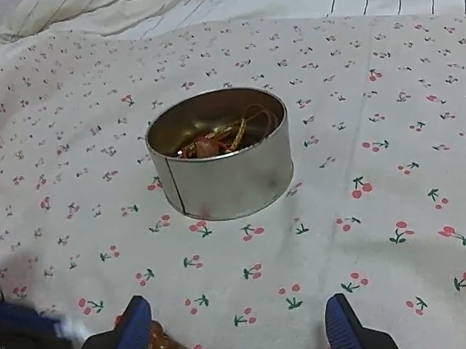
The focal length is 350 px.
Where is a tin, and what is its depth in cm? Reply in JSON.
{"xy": [223, 172], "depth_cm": 20.0}
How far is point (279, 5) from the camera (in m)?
0.49
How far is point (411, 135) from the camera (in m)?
0.22
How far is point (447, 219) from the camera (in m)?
0.17
